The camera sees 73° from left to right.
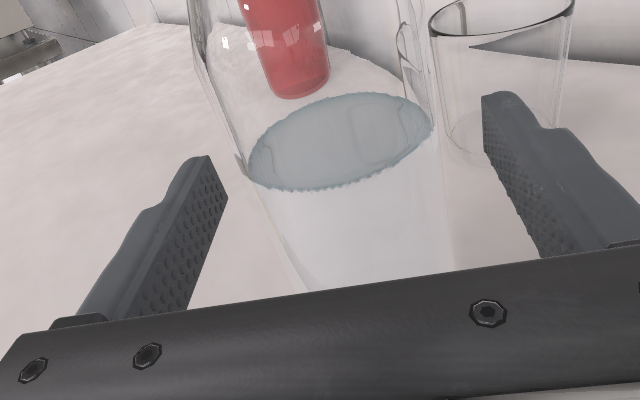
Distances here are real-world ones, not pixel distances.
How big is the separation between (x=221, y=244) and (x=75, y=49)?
7.552 feet

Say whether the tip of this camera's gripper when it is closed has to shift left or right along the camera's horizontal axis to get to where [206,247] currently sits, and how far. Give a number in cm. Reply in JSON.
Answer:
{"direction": "left", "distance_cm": 4.5}

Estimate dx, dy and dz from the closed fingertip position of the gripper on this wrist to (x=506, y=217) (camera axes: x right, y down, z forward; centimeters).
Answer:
(9.9, 2.7, 9.8)

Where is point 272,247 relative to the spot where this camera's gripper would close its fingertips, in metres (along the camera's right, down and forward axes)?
(-0.039, 0.048, 0.131)

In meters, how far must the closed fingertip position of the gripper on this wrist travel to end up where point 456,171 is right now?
0.167

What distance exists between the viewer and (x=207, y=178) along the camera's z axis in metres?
0.149

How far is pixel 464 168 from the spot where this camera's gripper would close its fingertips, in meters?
0.170

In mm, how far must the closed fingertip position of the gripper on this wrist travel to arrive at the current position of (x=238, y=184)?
219

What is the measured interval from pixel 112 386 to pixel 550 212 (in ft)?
0.283

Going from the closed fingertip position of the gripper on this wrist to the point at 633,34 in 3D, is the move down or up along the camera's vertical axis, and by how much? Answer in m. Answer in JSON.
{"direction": "up", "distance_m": 0.116}

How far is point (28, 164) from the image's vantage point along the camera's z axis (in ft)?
1.711

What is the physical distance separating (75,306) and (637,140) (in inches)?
14.88

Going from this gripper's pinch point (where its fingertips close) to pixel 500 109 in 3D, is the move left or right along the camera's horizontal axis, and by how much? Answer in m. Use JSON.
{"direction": "right", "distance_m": 0.045}

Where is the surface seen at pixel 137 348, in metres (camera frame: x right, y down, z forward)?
(-0.029, 0.023, 0.068)

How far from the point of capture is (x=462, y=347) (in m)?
0.054

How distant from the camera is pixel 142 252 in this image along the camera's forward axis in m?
0.113

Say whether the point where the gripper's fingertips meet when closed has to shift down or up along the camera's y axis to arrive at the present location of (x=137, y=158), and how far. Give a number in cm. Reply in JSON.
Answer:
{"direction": "up", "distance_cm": 2.6}

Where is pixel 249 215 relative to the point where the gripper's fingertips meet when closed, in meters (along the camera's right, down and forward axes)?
(-0.060, 0.028, 0.166)

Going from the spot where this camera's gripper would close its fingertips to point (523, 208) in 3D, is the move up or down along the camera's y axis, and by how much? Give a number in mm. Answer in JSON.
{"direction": "down", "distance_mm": 19}

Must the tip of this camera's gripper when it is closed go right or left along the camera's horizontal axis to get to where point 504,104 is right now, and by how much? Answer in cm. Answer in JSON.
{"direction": "right", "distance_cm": 4.6}
